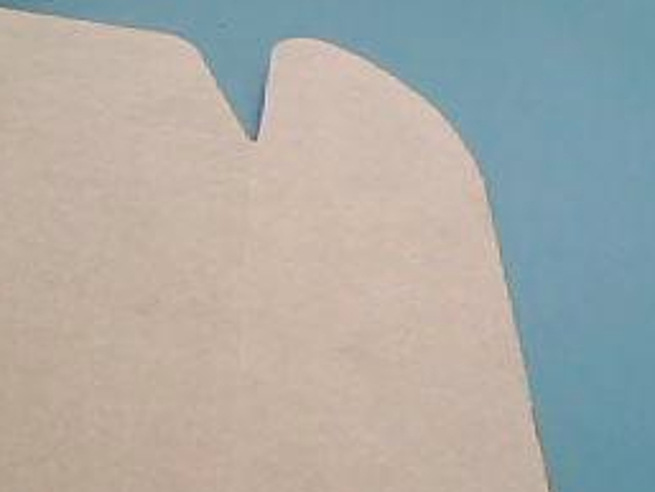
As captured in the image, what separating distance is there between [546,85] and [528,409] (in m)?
0.246

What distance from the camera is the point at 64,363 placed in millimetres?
401

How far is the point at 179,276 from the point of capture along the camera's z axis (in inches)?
17.79

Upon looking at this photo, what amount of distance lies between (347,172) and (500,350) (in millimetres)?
116

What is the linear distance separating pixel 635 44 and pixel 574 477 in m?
0.348

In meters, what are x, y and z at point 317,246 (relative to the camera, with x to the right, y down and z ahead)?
(-0.004, 0.000, 0.487)

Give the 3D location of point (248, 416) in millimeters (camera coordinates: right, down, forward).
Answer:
(-25, 55, 401)

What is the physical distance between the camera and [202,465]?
37.8 cm

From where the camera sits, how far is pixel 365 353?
440 millimetres

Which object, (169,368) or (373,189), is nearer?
(169,368)

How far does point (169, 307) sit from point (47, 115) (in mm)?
131

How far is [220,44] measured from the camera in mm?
608

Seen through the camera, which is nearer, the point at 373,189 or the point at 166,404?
the point at 166,404

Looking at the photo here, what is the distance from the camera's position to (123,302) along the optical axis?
17.09 inches

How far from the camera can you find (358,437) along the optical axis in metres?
0.404

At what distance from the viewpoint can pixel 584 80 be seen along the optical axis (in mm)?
652

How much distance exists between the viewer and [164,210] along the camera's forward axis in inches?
19.06

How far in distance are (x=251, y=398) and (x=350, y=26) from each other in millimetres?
295

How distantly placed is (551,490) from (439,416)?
0.042 m

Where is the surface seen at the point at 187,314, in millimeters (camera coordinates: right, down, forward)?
(-49, 24, 435)
